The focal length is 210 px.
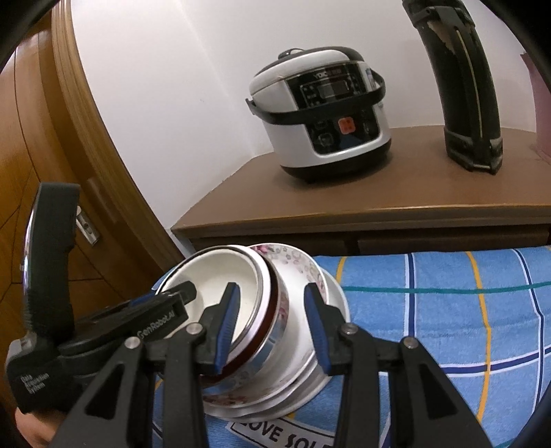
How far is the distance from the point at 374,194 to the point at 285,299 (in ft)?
0.61

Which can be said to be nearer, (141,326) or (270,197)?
(141,326)

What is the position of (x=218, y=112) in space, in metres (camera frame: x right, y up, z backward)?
(-0.155, 0.378, -0.555)

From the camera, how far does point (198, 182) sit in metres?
0.51

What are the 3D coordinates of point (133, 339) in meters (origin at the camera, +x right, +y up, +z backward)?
(-0.055, -0.042, -0.066)

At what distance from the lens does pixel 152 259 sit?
1.326 feet

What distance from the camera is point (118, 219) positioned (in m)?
0.37

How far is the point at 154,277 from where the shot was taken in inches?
19.38

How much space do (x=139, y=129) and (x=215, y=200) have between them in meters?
0.25

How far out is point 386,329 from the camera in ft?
0.49

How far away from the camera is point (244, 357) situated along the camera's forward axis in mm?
103

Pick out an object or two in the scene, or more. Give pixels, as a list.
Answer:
- black jug (461, 86)

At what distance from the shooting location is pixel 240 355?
0.337 feet

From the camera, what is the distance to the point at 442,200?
17.6 cm

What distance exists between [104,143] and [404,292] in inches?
20.65

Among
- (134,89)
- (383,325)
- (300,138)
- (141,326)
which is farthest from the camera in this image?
(134,89)

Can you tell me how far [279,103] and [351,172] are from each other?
15.5 centimetres

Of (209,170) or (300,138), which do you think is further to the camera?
(209,170)
